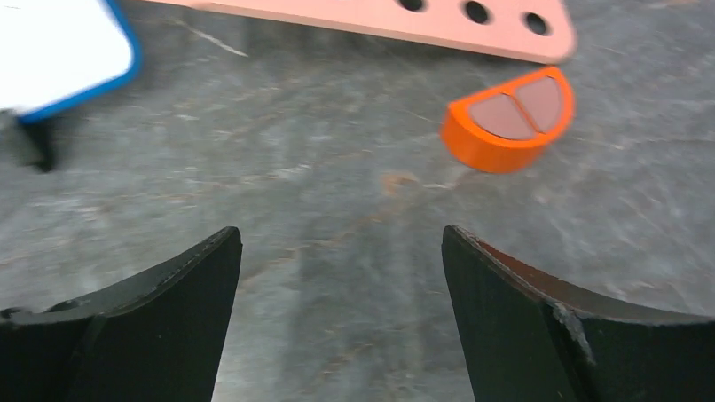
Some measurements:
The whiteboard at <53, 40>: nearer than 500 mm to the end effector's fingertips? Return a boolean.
true
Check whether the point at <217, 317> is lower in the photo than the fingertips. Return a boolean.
true
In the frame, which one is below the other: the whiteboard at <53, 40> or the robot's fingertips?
the robot's fingertips
